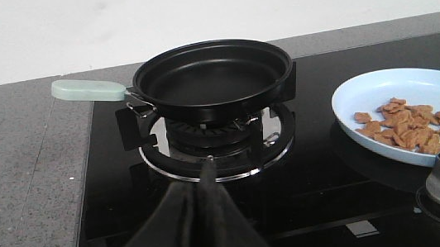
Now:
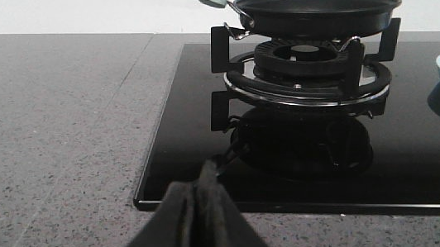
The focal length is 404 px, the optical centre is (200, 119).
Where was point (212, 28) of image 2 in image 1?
[117, 112]
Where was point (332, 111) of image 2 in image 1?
[245, 183]
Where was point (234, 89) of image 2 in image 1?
[150, 166]
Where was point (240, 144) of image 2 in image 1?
out of view
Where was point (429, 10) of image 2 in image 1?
[326, 11]
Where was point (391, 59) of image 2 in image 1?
[293, 97]
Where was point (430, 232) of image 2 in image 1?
out of view
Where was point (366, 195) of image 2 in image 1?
out of view
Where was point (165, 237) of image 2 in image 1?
on the gripper
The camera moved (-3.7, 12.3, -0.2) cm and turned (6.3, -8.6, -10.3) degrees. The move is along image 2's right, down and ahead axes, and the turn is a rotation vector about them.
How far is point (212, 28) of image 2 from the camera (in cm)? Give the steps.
Match in image 1: (117, 112)
Lens distortion: small
Corrected for the turn = (117, 112) rotated by (-6.3, 8.6, 10.3) degrees = (177, 147)
Shift in y = 147 - 28 = 119 px
Pixels from centre = 147 - 119 = 28 px
Depth = (focal length · move down - pixels from centre · move ahead) / shift = (404 · 12.3 - 28 · (-0.2)) / 119 = (4969.2 - (-5.6)) / 119 = 4974.8 / 119 = 41.8 cm
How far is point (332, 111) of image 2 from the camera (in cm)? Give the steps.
Match in image 1: (245, 183)
Lens distortion: small
Corrected for the turn = (245, 183) rotated by (-6.3, 8.6, 10.3) degrees = (292, 245)
Shift in y = 245 - 111 = 134 px
Pixels from centre = 245 - 119 = 126 px
Depth = (focal length · move down - pixels from centre · move ahead) / shift = (404 · 12.3 - 126 · (-0.2)) / 134 = (4969.2 - (-25.2)) / 134 = 4994.4 / 134 = 37.3 cm
